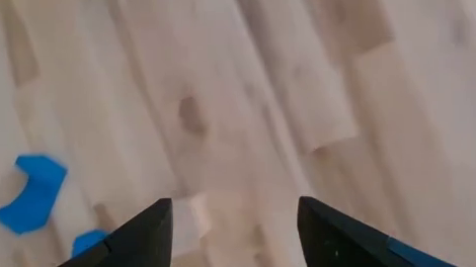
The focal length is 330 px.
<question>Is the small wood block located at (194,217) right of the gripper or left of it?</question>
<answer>Left, judging by the image.</answer>
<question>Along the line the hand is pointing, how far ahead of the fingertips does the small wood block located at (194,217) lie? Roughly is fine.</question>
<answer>About 10 centimeters along the axis.</answer>
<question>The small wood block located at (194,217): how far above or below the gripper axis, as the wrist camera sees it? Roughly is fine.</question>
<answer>Move 7 centimeters down.</answer>
